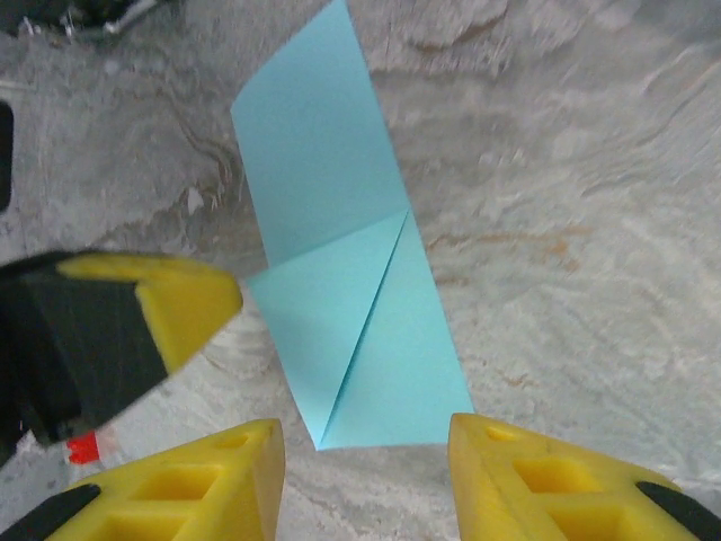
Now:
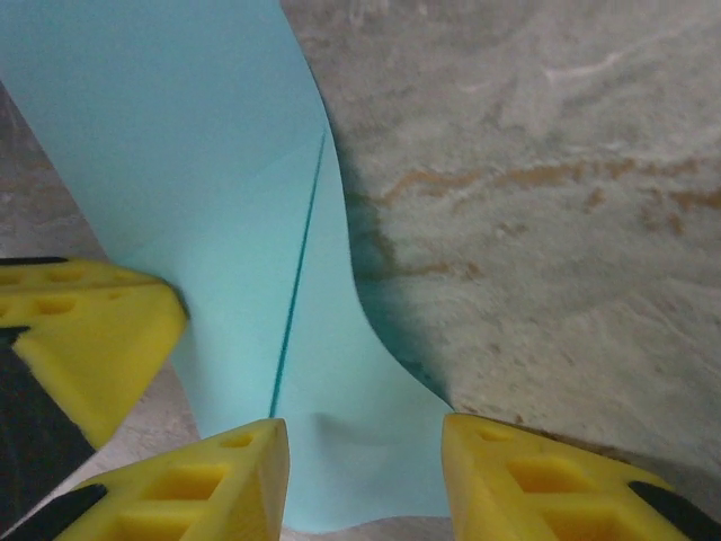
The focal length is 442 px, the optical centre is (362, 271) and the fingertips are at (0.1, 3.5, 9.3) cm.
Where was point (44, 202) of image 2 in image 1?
[241, 242]
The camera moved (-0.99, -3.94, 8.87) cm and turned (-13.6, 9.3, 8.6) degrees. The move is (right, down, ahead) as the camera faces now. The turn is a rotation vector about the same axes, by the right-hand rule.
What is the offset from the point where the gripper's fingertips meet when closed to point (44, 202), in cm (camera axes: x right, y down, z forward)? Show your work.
In image 1: (241, 242)
Lens distortion: small
Without the rotation = (241, 242) rotated by (13.6, -9.3, -8.6) degrees = (141, 154)
Parallax in x = 141 - 44 = 97 px
Pixels from centre = 141 - 362 = -221 px
Depth = (focal length * move right - pixels from centre * move ahead) / parallax = (442 * (-0.99) - (-221) * 8.87) / 97 = (-437.58 - (-1960.27)) / 97 = 1522.69 / 97 = 15.7 cm
Right of the camera ≈ -11.5 cm
Down from the camera ≈ -2.5 cm
From the fingertips = (right, down, depth) - fingertips = (-11.5, -2.5, 15.7) - (0.1, 3.5, 9.3) = (-11.6, -6.0, 6.4) cm
If I closed now, would that point be between the fingertips? no
